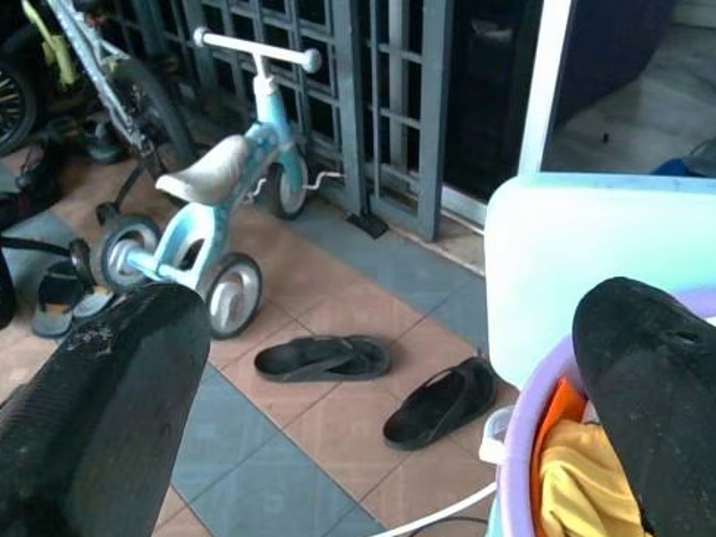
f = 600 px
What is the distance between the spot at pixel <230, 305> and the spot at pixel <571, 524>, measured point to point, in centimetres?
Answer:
about 89.4 centimetres
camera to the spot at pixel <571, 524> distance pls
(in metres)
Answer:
about 0.267 metres
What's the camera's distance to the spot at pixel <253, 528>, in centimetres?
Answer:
about 87.8 centimetres
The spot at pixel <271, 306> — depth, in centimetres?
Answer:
about 119.3 centimetres
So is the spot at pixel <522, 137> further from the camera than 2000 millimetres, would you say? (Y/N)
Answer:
N
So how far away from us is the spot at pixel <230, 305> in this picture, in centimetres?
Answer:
about 109.5 centimetres
